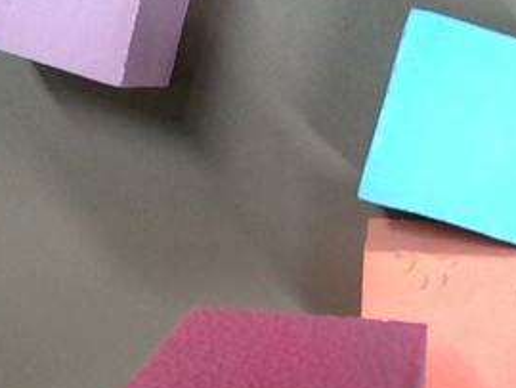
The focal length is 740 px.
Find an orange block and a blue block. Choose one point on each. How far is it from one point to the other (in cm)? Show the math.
Orange block: pixel (488, 297), depth ≈ 23.3 cm
Blue block: pixel (488, 111), depth ≈ 22.1 cm
Offset in the image plane ≈ 5.6 cm
Depth offset = 23.3 − 22.1 = 1.2 cm
Straight-line distance = √(offset in the image plane² + depth offset²) = √(5.6² + 1.2²) = 5.7 cm
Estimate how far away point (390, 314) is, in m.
0.24
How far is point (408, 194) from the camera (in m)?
0.23
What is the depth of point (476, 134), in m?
0.22
